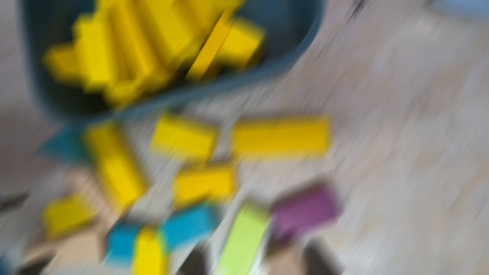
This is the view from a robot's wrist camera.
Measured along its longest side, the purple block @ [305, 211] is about 5.8 cm.
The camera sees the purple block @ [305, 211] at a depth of 19.7 cm.
